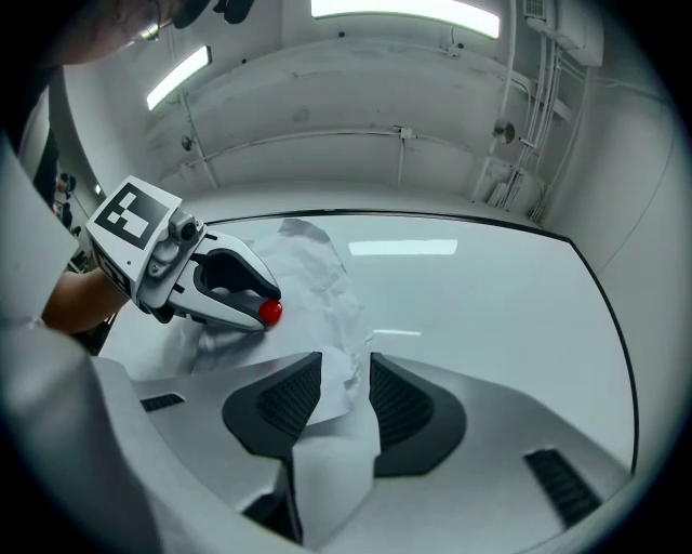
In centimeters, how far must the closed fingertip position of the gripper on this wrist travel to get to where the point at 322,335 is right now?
6.0

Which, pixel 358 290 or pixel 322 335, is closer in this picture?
pixel 322 335

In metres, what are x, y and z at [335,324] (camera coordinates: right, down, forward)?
(-0.011, 0.053, 0.169)

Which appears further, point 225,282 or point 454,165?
point 454,165

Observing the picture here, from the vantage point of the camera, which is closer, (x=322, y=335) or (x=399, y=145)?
(x=322, y=335)

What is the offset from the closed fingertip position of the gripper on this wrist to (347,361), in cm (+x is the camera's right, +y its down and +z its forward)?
(0.8, 3.0, 3.8)

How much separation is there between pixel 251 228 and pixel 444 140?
165.2 cm

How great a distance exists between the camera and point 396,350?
0.14 metres

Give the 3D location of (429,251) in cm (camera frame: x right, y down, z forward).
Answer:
(12.0, -3.3, 21.9)

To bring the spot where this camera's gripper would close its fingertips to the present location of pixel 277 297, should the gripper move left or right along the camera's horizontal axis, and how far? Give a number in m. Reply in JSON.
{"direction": "left", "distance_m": 0.075}

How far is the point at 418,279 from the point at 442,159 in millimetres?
1642

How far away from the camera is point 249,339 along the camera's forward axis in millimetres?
166

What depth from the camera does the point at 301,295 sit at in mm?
195

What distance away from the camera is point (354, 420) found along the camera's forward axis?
0.361ft

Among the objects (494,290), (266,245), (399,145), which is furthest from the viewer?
(399,145)

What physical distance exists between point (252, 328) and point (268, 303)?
0.04 meters

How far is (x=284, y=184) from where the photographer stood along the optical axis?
158.7 centimetres

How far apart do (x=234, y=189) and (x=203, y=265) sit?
2236 millimetres

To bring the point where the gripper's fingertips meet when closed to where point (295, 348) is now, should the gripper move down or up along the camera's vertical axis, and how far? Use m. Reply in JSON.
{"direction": "down", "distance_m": 0.024}

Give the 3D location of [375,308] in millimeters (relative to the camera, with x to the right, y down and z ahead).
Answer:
(32, 38, 174)

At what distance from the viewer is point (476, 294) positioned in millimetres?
166

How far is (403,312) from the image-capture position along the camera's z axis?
6.59 inches

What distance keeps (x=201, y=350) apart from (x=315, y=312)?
162mm

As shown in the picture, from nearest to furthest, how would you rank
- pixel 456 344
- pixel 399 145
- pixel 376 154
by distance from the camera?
pixel 456 344 → pixel 399 145 → pixel 376 154

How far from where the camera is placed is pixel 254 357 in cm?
15.3

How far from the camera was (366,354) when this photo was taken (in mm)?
147

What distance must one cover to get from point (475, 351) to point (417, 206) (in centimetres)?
138.1
